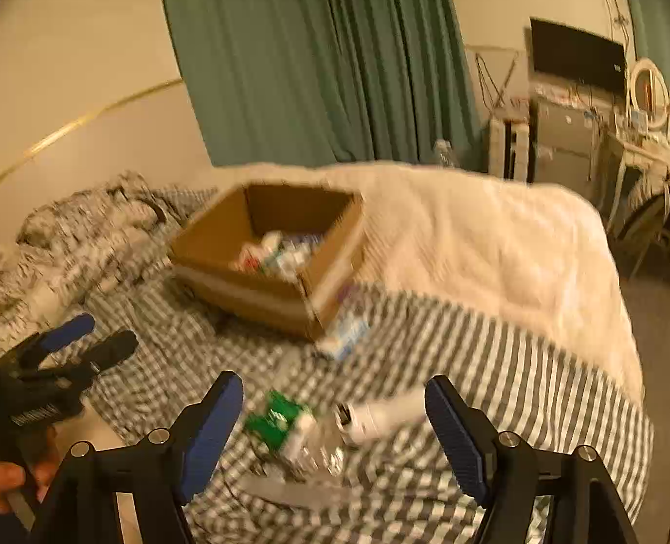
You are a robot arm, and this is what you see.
Prompt: Estimate the camera's range to pixel <490, 332>. [mm]
Response: 346 mm.

Prompt: Range to the green packet located at <277, 418> in mm?
Response: 331 mm.

Prompt: How far does pixel <443, 173> lie from the point of view of this shot in mm?
Response: 658 mm.

Prompt: What's the distance from my viewpoint to pixel <454, 132> in mm?
Response: 2051 mm.

Prompt: What distance separates the cream blanket located at <481, 243> from the camera in mm?
Response: 503 mm.

Prompt: Work out how far the cream blanket located at <481, 243> is from pixel <443, 173>. [mm]
Response: 238 mm.

